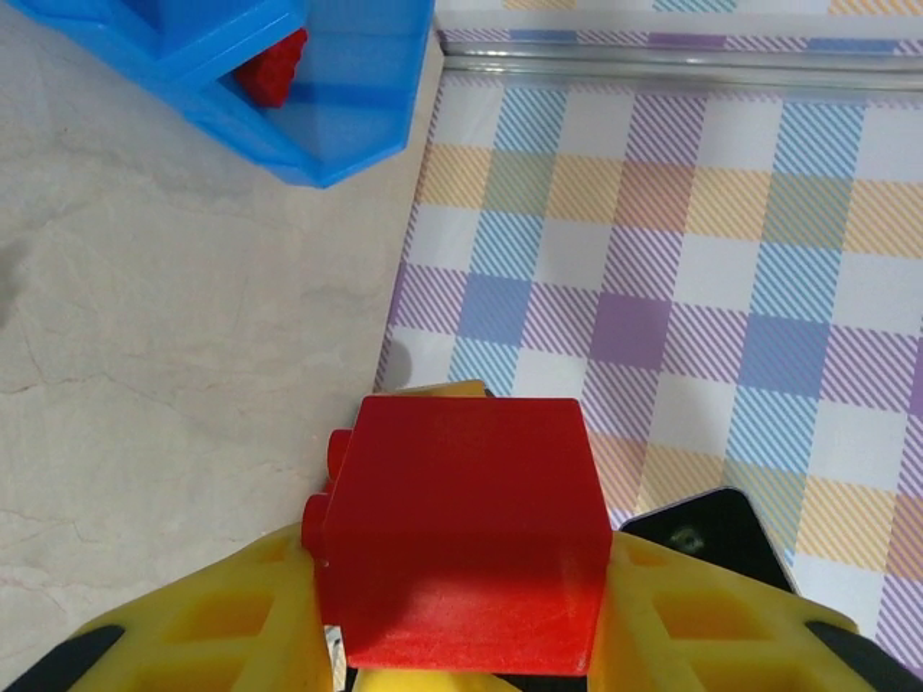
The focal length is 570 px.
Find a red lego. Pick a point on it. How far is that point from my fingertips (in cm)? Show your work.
Where the fingertips would meet: at (458, 562), depth: about 9.3 cm
Red lego: at (456, 539), depth: about 7.2 cm
Ahead = object depth - fingertip depth = 7.2 - 9.3 = -2.1 cm
Right of the fingertips: about 0.0 cm
Down from the fingertips: about -1.1 cm
Distance = sqrt(ahead^2 + right^2 + down^2) = sqrt((-2.1)^2 + 0.0^2 + (-1.1)^2) = 2.4 cm
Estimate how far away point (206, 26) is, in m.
0.249
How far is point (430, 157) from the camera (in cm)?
80.1
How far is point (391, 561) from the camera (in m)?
0.074
